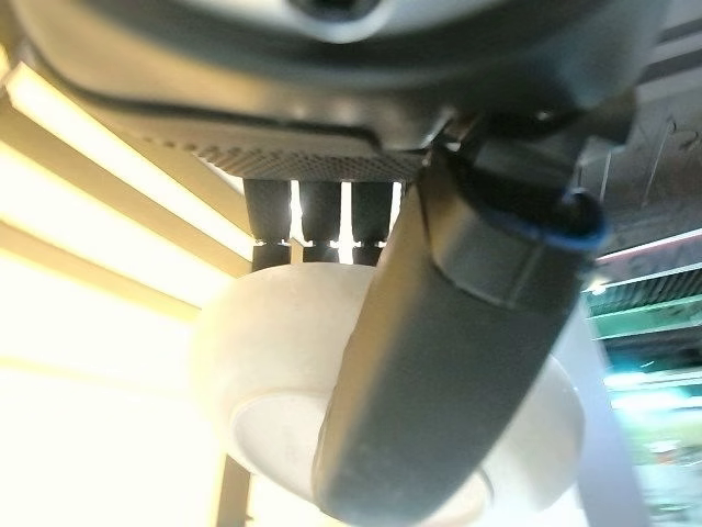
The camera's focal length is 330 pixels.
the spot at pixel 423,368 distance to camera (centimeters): 6.9
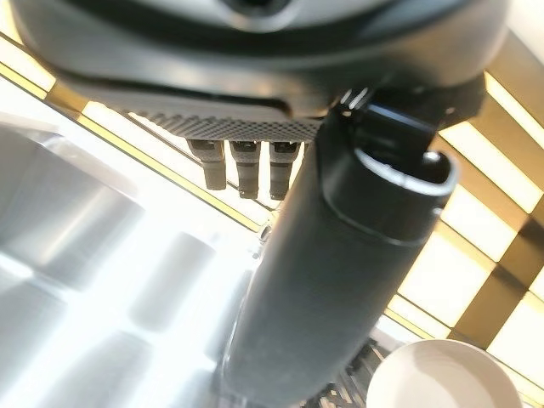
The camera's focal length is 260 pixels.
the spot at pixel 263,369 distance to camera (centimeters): 8.7
